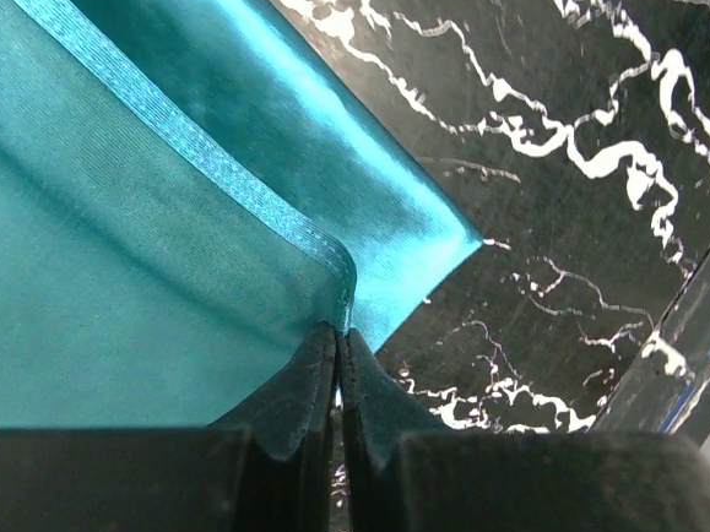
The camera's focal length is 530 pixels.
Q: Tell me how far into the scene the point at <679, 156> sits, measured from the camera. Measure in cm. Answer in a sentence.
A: The point at <679, 156> is at a depth of 25.7 centimetres.
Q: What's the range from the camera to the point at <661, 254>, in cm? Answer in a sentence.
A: The point at <661, 254> lies at roughly 27.8 centimetres from the camera.
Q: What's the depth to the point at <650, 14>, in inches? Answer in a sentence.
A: The distance from the camera to the point at <650, 14> is 8.6 inches.
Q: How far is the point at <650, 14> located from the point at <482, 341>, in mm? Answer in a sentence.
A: The estimated distance from the point at <482, 341> to the point at <650, 14> is 154 millimetres.
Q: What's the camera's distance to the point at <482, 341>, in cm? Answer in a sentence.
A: Looking through the camera, the point at <482, 341> is about 24.7 centimetres away.
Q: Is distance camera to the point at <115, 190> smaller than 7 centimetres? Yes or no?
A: no
